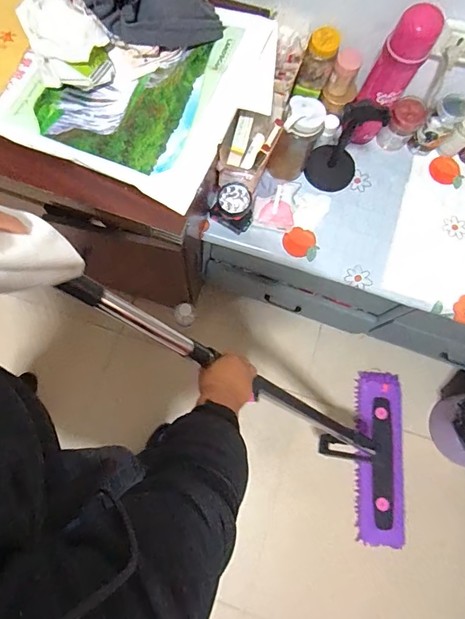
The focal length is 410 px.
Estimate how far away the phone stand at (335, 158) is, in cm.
83.4
